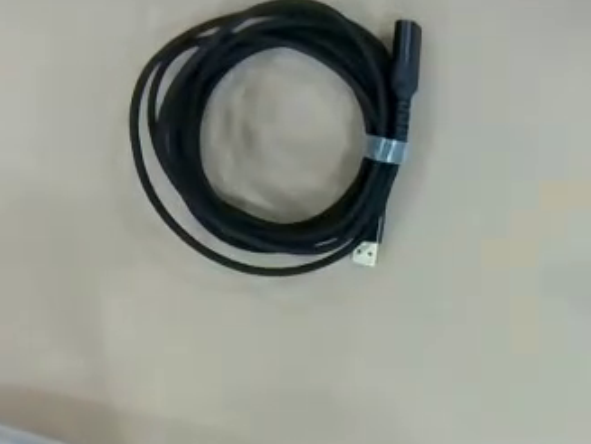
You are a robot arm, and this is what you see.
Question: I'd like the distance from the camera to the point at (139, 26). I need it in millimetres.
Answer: Somewhere near 312 millimetres.

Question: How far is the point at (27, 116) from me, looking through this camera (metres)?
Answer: I'd estimate 0.327 metres.

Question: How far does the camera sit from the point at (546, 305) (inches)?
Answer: The camera is 13.1 inches from the point at (546, 305).

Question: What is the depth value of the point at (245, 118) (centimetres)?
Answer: I'd estimate 32.0 centimetres.

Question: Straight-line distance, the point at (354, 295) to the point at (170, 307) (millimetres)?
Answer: Roughly 99 millimetres in a straight line.

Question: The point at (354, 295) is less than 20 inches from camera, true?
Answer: yes

